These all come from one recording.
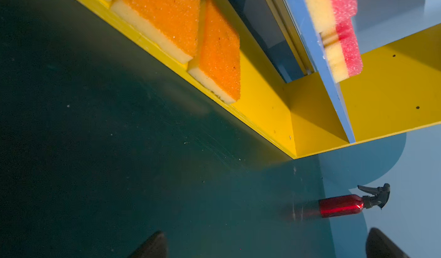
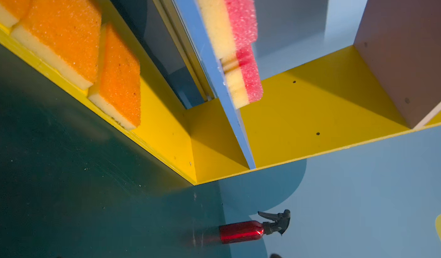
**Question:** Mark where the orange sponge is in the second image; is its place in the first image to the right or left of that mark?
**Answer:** Right

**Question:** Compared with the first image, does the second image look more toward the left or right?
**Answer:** Right

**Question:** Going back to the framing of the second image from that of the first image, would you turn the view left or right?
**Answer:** Right

